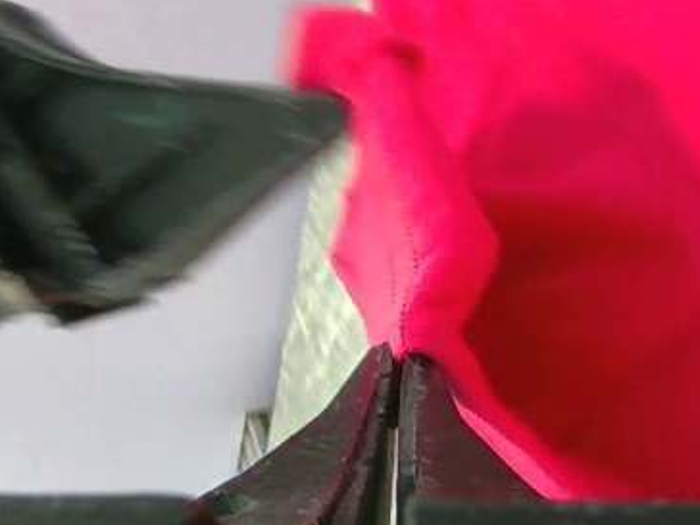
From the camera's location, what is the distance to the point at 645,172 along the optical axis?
0.218 metres

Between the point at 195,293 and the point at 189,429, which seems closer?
the point at 195,293

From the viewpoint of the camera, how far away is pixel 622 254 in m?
0.226

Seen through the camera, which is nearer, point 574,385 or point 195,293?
point 574,385

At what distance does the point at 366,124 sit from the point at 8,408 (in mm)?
530

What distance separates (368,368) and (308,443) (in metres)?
0.035

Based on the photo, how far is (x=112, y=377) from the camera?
2.131ft

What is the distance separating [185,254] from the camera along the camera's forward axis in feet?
0.759

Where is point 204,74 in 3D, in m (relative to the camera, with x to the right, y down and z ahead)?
(-0.097, -0.128, 0.526)

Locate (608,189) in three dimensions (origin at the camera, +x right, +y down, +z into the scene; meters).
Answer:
(0.082, -0.023, 0.232)

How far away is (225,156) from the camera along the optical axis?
0.215 metres

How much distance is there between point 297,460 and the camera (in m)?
0.089

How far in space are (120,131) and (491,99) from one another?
0.145m

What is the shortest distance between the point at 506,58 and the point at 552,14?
0.109ft

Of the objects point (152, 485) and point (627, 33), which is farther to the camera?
point (152, 485)

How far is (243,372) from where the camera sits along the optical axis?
692 millimetres

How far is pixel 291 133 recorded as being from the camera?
0.696 feet

